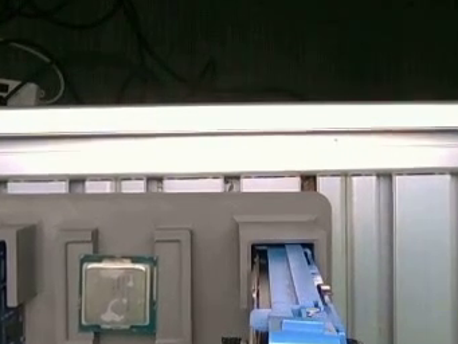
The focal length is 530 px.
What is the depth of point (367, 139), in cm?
28.0
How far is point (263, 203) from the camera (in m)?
0.271
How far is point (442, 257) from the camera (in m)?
0.282
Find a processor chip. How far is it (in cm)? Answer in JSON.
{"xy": [118, 300], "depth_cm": 25.5}
